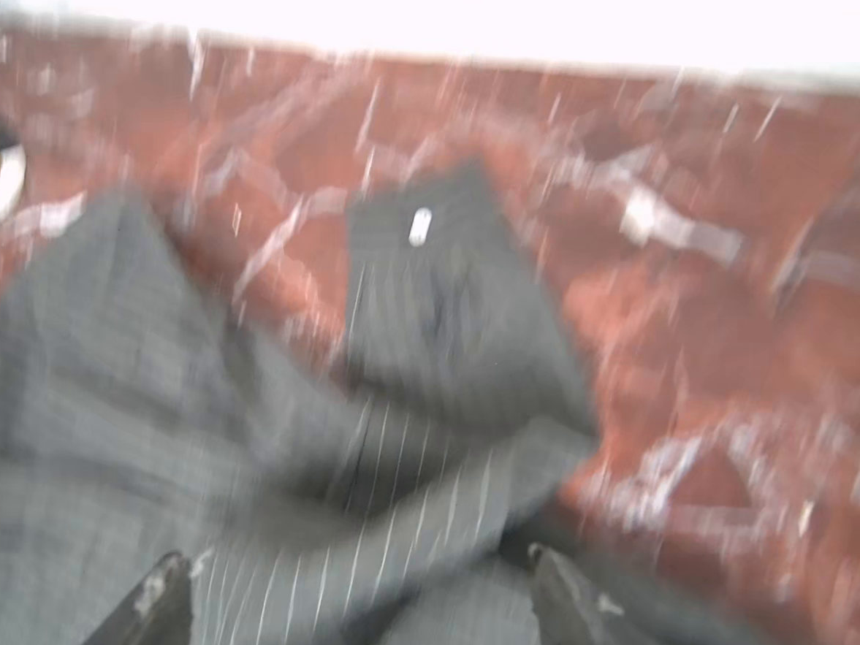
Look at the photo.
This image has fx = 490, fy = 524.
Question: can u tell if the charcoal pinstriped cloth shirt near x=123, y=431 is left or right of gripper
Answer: left

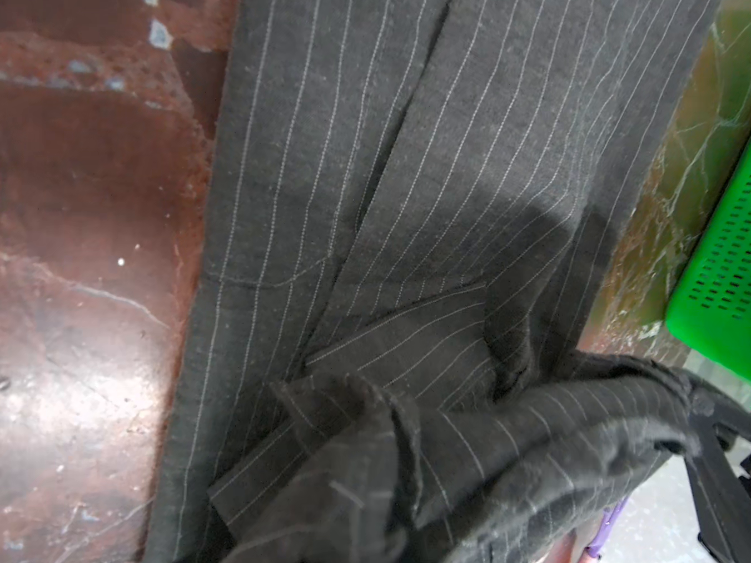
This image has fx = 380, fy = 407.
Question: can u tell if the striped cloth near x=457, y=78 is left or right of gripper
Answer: right

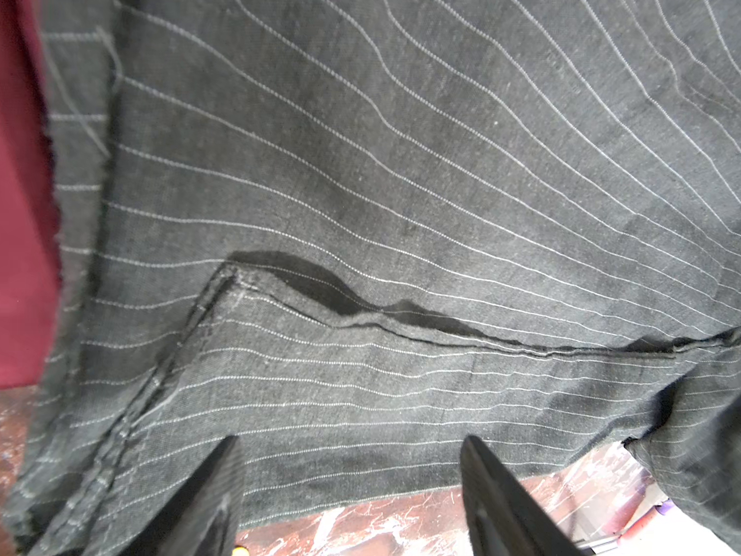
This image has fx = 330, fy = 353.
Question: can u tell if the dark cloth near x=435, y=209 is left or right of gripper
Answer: right

